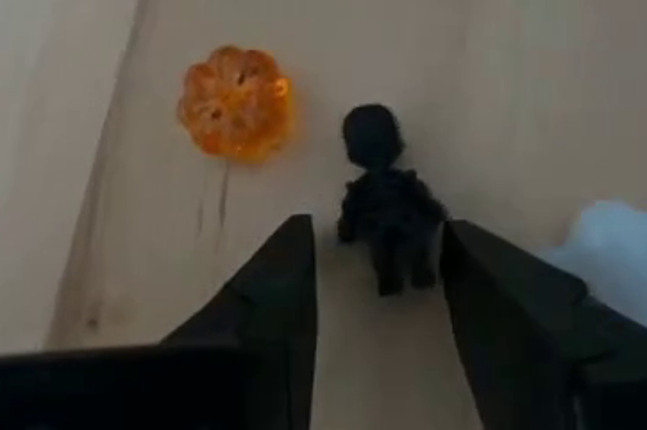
* **grip width for the orange pumpkin at (235, 104) (inches):** 1
* **the orange pumpkin at (235, 104) distance to camera (inches):** 5
* **line length the white ghost at (621, 259) to the orange pumpkin at (235, 104) (inches):** 3
